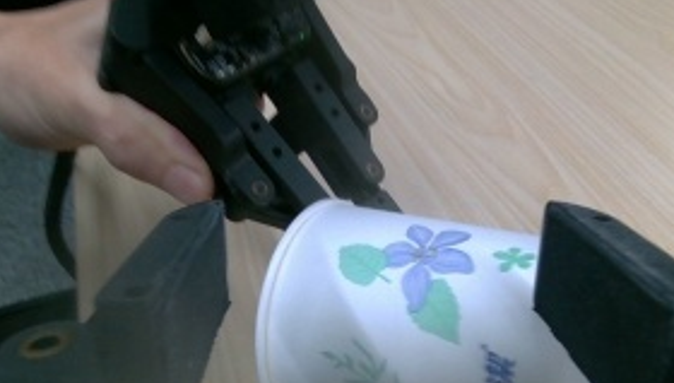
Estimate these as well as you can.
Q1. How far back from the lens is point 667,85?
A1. Approximately 13.7 inches.

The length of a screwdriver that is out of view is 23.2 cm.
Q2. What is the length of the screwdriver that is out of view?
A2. The screwdriver is 23.2 cm long.

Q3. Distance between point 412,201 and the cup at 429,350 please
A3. The distance is about 7.8 inches.

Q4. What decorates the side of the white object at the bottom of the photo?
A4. Blue-purple flowers and green leaves

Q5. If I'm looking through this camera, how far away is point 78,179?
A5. Approximately 12.5 inches.

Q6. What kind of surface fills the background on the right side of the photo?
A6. Light wood-grain tabletop

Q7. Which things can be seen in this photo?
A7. A paper cup, a hand, a black gripper device and two dark gripper jaws are in view above a wooden surface.

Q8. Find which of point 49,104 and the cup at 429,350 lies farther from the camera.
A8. Point 49,104, by depth.

